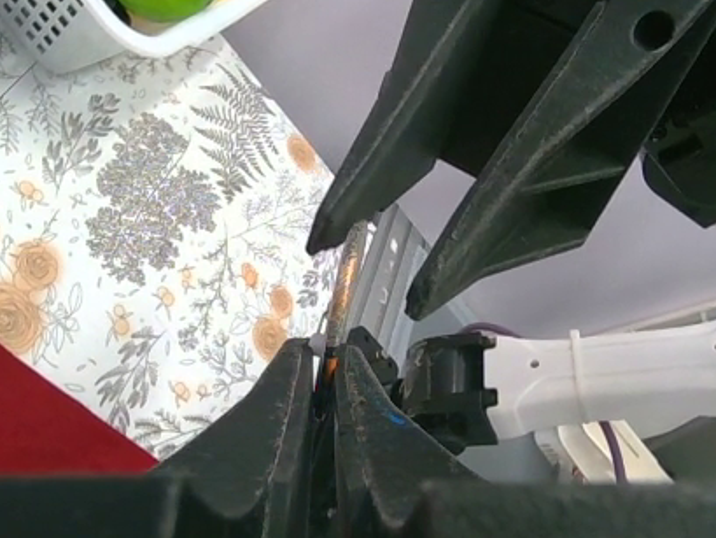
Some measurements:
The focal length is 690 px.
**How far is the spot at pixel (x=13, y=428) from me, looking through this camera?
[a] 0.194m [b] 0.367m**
b

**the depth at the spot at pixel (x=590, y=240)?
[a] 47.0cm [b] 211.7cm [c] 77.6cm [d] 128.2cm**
c

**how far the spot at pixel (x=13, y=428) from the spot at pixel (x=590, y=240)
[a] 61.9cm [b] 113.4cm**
a

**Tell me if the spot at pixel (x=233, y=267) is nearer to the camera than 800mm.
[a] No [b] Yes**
b

